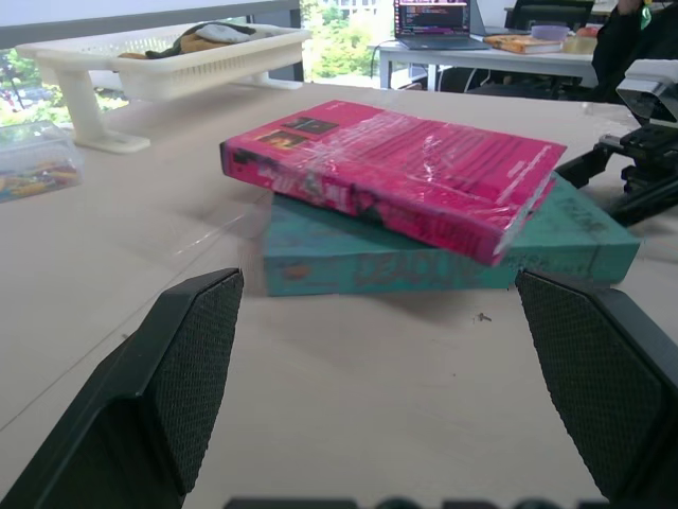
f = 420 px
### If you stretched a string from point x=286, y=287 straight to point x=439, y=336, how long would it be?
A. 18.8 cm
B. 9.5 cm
B

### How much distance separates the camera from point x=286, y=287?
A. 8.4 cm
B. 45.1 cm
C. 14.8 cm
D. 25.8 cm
D

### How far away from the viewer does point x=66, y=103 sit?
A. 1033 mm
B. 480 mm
B

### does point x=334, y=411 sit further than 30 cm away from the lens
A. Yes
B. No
B

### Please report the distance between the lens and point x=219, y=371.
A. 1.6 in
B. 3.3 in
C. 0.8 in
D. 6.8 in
B

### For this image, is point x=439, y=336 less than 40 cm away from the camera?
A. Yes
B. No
A

